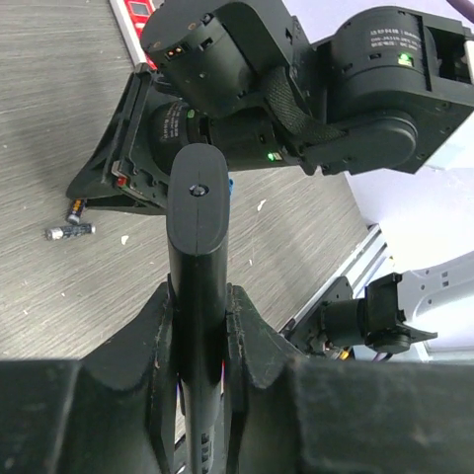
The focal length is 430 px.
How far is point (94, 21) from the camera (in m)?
0.449
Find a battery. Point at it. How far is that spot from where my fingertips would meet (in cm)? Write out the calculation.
Where the fingertips would meet: pixel (196, 290), depth ≈ 14.9 cm
Battery: pixel (70, 231), depth ≈ 37.0 cm
Forward = object depth - fingertip depth = 37.0 - 14.9 = 22.1 cm
Right of the fingertips ≈ -11.4 cm
Down from the fingertips ≈ -2.4 cm
Total distance = √(forward² + right² + down²) = √(22.1² + (-11.4)² + (-2.4)²) = 25.0 cm
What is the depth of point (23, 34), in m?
0.387
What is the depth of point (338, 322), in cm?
57.5
